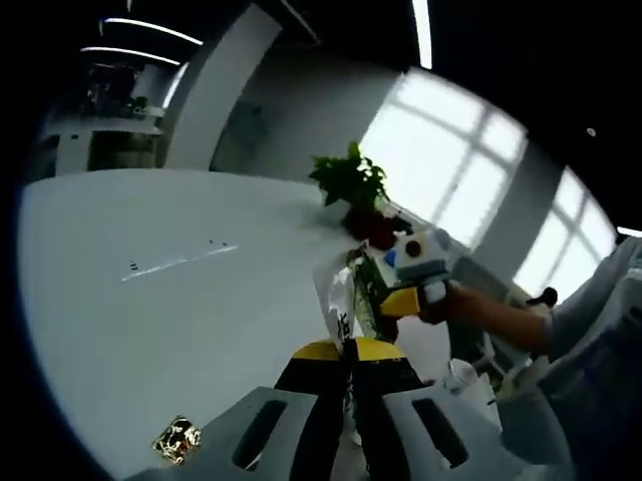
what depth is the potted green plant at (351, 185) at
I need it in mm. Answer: 871 mm
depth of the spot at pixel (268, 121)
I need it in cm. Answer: 233.4 cm
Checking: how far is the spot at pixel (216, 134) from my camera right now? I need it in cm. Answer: 203.3 cm
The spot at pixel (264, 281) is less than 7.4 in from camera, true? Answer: No
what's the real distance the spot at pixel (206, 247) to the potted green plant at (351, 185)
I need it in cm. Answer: 64.0 cm
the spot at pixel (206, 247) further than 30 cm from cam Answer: Yes
